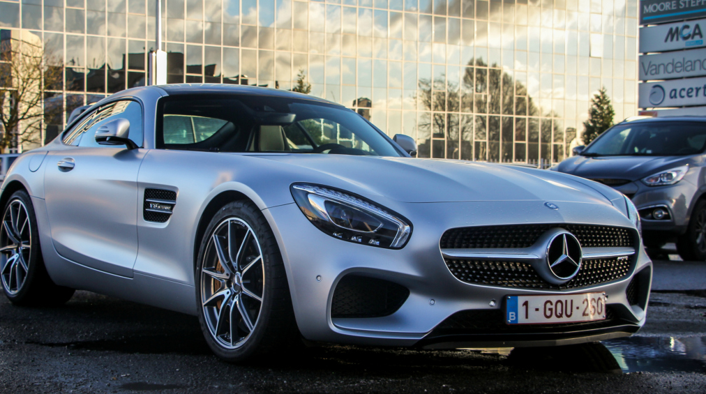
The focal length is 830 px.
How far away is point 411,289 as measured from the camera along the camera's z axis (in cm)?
330

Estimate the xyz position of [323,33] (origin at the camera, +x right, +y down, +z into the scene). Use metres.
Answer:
(-1.54, -8.49, 42.99)

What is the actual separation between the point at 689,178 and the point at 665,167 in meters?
0.30

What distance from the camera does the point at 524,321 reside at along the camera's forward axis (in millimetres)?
3366

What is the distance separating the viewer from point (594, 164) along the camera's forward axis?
9.83 metres

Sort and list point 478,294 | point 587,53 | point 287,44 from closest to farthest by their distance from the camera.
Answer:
point 478,294 → point 287,44 → point 587,53

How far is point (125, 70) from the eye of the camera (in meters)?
38.8

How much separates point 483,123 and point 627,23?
503 inches

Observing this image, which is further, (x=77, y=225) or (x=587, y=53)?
(x=587, y=53)

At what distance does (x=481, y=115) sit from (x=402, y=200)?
149ft

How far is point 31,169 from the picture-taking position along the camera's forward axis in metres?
5.62

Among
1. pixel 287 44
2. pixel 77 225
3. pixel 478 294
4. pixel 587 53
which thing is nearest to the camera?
pixel 478 294

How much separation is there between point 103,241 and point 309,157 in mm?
1412

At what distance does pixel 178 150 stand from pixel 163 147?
28 cm

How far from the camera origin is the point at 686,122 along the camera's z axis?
412 inches

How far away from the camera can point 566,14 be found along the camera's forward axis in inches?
1981

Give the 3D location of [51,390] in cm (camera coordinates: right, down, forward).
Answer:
(-119, 76, 324)

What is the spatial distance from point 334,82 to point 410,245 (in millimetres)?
40675

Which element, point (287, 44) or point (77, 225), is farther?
point (287, 44)

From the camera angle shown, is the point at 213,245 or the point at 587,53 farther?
the point at 587,53

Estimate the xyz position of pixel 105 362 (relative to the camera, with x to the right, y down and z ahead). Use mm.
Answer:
(-1137, 760, 3768)

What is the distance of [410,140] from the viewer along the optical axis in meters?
5.53

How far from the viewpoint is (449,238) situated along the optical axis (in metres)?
3.34
